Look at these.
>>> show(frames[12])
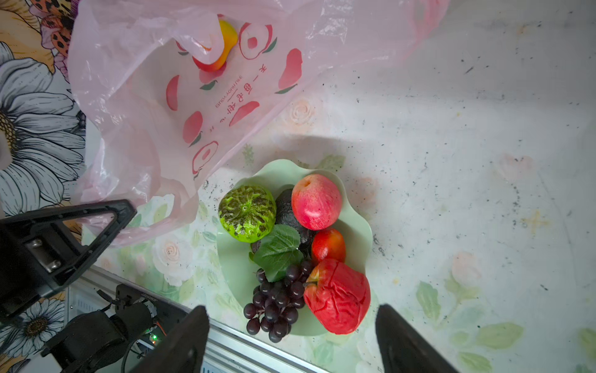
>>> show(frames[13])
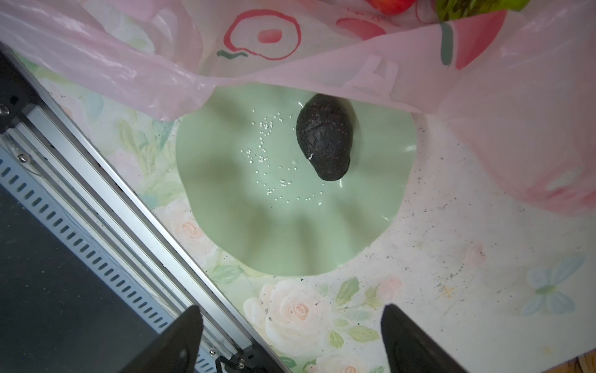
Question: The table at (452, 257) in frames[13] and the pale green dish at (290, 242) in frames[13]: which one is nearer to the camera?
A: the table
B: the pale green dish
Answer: B

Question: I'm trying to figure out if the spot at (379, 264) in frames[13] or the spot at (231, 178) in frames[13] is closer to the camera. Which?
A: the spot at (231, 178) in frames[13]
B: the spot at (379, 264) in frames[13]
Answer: A

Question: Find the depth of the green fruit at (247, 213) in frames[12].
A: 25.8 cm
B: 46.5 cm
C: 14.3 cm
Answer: A

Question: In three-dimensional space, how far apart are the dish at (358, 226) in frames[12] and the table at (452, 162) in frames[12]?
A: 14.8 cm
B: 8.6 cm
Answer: A

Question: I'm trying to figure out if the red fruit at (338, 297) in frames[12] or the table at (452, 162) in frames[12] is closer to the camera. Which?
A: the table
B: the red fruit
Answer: B

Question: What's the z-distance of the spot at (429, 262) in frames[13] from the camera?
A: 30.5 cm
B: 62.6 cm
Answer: A

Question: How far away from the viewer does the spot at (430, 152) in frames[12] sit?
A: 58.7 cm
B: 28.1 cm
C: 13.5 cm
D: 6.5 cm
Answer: B

